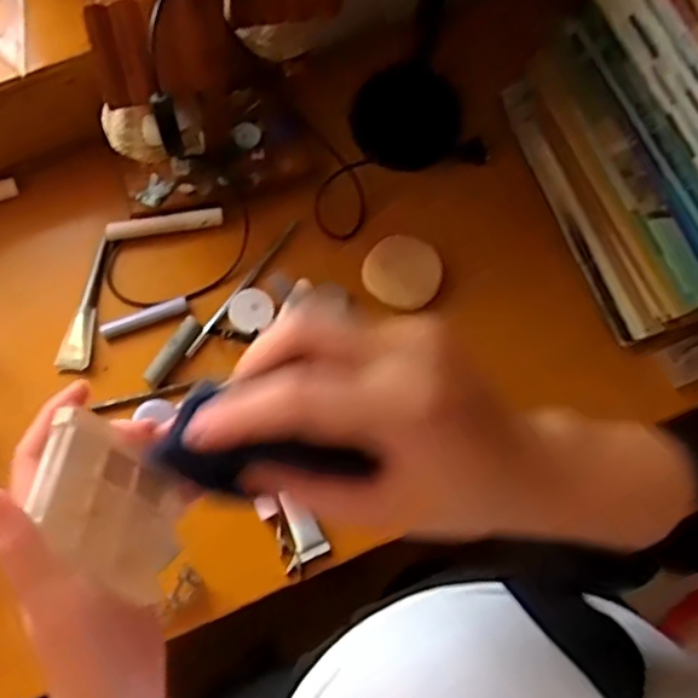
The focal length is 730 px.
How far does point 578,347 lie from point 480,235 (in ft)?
0.471

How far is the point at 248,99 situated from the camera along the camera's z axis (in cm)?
67.4

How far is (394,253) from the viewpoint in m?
0.748

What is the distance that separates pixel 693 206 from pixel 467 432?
18.20 inches

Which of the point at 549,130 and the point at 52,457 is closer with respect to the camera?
the point at 52,457

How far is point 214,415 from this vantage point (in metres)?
0.261

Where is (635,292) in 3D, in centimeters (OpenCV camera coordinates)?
(26.8, -5.1, 75.0)

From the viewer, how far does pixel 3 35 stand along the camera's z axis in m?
0.635

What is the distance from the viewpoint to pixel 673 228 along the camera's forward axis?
67.7cm

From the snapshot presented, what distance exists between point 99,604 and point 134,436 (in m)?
0.082

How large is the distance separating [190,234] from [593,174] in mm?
386

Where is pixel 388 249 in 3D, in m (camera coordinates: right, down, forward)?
(0.036, -0.096, 0.750)

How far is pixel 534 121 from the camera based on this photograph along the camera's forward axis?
2.591 feet

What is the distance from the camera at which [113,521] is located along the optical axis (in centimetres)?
31.3

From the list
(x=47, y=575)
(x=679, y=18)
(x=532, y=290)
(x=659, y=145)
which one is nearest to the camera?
(x=47, y=575)

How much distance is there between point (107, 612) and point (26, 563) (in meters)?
0.043

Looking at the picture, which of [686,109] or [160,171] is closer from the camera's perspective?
[686,109]

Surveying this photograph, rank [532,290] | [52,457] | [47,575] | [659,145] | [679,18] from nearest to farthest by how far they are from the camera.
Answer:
[47,575] < [52,457] < [679,18] < [659,145] < [532,290]

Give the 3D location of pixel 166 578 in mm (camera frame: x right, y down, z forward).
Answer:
(-163, 206, 627)

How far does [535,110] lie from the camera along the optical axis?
78.3 cm

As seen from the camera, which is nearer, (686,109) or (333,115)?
(686,109)

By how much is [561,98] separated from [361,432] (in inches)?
22.46

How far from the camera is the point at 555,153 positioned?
77.6 cm
